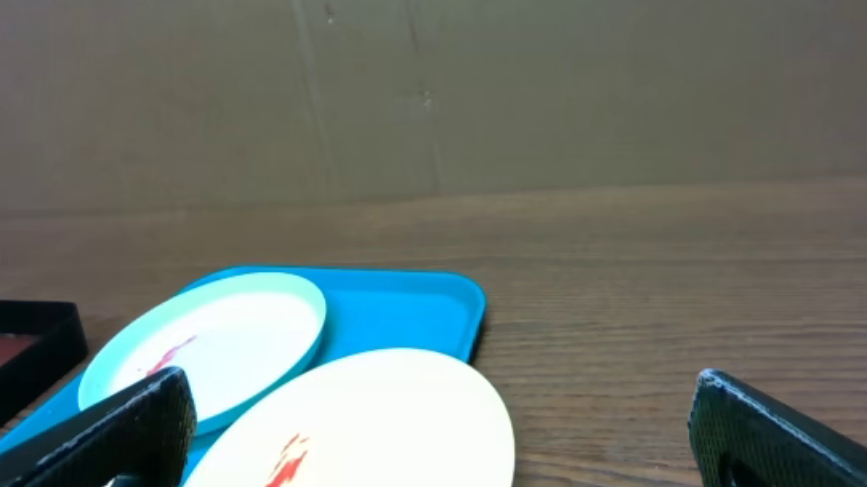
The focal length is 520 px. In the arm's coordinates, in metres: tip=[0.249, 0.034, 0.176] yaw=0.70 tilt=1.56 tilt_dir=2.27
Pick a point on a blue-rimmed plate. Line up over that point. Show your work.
Blue-rimmed plate: pixel (205, 345)
Spot straight below the gripper: below the picture
Gap right in the picture ~ -0.227 m
Gap up in the picture ~ 0.269 m
Picture right, in the arm's axes = (cos(yaw), sin(yaw)) = (cos(0.70), sin(0.70)) = (0.765, 0.644)
Picture up, in the arm's axes = (-sin(yaw), cos(yaw)) = (-0.644, 0.765)
Move = gap right * picture right + gap up * picture up = -0.227 * (0.765, 0.644) + 0.269 * (-0.644, 0.765) = (-0.347, 0.060) m
Goal = tip + move = (0.249, 0.034) + (-0.347, 0.060) = (-0.098, 0.094) m
Length of the move = sqrt((-0.347)**2 + 0.060**2) = 0.352 m
Lined up to begin with (within 0.02 m)? 0.352 >= 0.02, so no
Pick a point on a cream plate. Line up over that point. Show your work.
Cream plate: pixel (396, 417)
Spot straight below the gripper: below the picture
Gap right in the picture ~ -0.053 m
Gap up in the picture ~ 0.160 m
Picture right, in the arm's axes = (cos(yaw), sin(yaw)) = (cos(0.70), sin(0.70)) = (0.765, 0.644)
Picture up, in the arm's axes = (-sin(yaw), cos(yaw)) = (-0.644, 0.765)
Move = gap right * picture right + gap up * picture up = -0.053 * (0.765, 0.644) + 0.160 * (-0.644, 0.765) = (-0.144, 0.088) m
Goal = tip + move = (0.249, 0.034) + (-0.144, 0.088) = (0.105, 0.122) m
Length of the move = sqrt((-0.144)**2 + 0.088**2) = 0.169 m
Lined up to begin with (within 0.02 m)? 0.169 >= 0.02, so no
